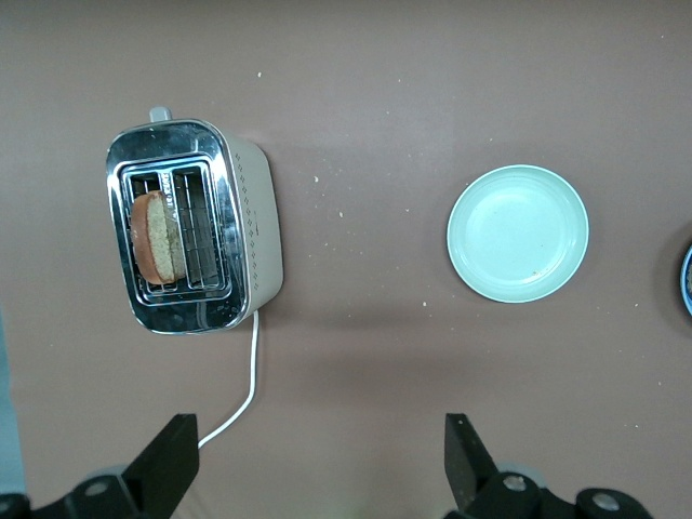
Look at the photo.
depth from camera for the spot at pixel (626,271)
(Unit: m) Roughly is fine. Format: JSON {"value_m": 0.61}
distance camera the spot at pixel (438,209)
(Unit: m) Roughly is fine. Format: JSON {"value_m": 0.63}
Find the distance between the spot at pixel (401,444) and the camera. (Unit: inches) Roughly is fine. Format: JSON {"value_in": 27}
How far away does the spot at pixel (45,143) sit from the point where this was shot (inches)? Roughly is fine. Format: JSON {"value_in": 26}
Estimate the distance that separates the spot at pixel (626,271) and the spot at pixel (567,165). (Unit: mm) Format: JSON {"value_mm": 180}
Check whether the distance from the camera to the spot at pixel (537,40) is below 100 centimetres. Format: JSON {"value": true}
